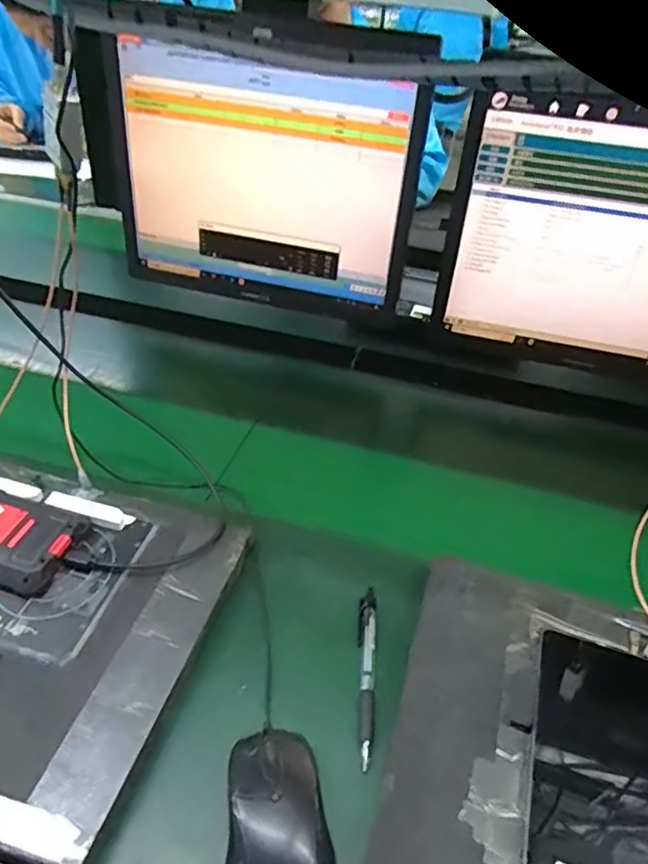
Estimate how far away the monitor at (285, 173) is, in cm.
73.5
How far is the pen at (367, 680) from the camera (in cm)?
46.5
